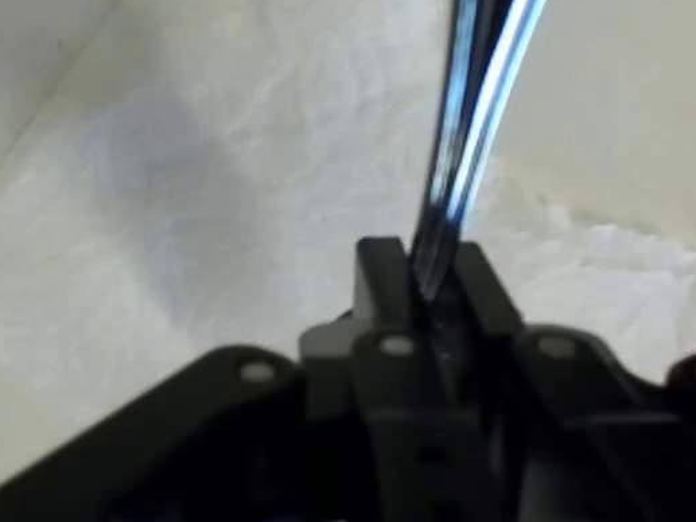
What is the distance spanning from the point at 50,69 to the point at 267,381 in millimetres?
147

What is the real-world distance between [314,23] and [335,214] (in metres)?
0.049

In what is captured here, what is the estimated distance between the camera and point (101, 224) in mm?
253

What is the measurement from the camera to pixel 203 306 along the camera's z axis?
26.2cm

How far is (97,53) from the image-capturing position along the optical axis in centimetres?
23.3

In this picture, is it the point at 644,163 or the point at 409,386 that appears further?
the point at 644,163

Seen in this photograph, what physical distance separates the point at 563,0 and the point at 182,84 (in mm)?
90

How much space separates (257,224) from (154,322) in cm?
4.2

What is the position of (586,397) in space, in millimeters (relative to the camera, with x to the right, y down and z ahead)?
(27, 16, 120)

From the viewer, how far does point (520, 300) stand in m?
0.259

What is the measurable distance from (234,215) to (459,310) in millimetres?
105

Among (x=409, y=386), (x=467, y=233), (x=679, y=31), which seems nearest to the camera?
(x=409, y=386)

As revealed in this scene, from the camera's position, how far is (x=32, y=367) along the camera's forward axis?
0.896 ft

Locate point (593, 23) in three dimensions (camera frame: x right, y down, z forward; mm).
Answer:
(55, -54, 227)

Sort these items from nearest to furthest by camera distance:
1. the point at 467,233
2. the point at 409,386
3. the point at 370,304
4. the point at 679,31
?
the point at 409,386, the point at 370,304, the point at 679,31, the point at 467,233

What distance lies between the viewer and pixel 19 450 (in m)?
0.287

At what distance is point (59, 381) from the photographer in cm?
27.5

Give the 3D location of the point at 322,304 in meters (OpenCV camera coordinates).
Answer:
(-0.007, 0.011, 0.261)

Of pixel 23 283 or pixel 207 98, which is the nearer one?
pixel 207 98

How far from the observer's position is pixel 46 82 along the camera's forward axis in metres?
0.236

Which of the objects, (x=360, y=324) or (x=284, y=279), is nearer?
(x=360, y=324)

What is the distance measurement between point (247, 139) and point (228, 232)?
0.085ft

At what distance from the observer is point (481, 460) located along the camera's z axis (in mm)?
101
